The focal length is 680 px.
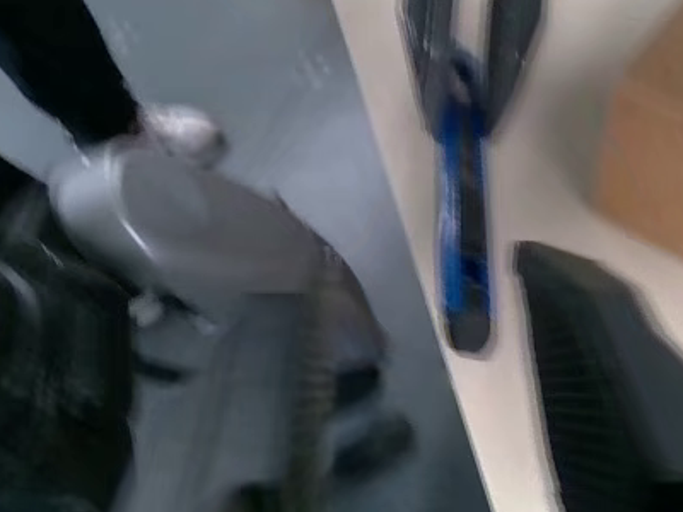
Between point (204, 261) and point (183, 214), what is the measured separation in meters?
0.032

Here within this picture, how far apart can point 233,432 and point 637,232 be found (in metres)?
0.172

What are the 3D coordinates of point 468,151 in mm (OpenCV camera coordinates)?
(38, -31, 197)

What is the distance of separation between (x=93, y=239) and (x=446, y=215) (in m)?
0.249

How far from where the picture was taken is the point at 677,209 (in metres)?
0.181

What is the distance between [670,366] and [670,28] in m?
0.128

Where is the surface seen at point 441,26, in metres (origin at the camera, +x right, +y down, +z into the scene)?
(0.029, -0.066, 0.188)

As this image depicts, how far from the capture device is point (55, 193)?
0.384m

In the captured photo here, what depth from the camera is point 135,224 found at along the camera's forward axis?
0.384 m

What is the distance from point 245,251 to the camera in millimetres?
443

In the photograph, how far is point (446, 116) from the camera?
0.653 feet

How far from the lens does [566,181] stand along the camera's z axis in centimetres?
21.4

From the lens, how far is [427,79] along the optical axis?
19.3 centimetres

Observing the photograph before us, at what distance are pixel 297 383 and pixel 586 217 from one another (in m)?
0.163

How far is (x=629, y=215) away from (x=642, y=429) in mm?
151

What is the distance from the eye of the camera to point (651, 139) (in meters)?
0.164

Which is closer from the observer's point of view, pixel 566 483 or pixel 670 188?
pixel 566 483

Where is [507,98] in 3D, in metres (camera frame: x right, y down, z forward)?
(0.050, -0.048, 0.197)

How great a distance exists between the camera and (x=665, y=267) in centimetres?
19.9
